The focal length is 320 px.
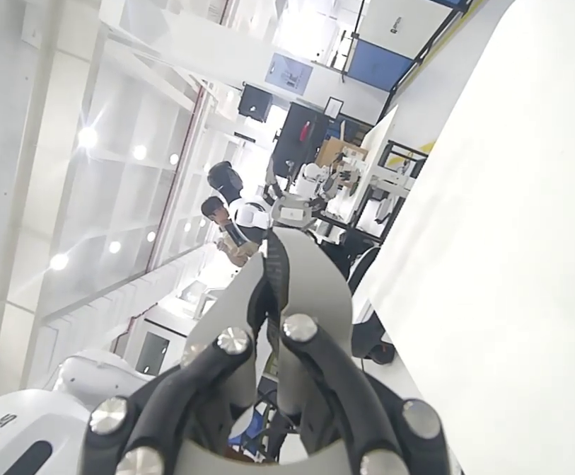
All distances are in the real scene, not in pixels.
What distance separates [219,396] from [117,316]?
216.68 inches

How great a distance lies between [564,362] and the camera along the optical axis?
20.9 centimetres

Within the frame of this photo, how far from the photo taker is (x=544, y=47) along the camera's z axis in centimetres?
38.8

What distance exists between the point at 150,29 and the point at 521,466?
445.6cm

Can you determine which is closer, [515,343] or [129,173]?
[515,343]

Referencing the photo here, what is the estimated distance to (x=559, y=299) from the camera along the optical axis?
0.235 metres

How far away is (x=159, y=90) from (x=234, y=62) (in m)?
1.284

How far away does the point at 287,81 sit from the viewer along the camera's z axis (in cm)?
377.8

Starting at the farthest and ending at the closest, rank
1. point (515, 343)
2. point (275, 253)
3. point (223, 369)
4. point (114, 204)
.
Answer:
point (114, 204) > point (515, 343) > point (275, 253) > point (223, 369)

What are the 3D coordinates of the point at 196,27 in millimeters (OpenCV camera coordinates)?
(-1065, -2439, 3787)

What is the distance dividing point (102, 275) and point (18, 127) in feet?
7.139

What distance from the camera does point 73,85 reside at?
3225 mm

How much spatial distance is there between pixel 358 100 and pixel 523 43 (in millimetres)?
4304

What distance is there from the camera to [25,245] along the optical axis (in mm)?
3475

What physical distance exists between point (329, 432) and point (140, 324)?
606.2 centimetres

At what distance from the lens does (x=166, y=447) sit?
0.059 m

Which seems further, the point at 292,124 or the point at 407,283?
the point at 292,124

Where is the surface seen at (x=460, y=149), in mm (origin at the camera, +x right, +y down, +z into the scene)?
(283, -143, 517)

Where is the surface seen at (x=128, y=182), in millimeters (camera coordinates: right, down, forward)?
(-2297, -781, 4578)

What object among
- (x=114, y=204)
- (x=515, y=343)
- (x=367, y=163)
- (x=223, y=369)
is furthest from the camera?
(x=114, y=204)

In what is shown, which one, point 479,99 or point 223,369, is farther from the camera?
point 479,99

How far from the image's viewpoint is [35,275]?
11.552 ft

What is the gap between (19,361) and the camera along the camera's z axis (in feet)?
11.994
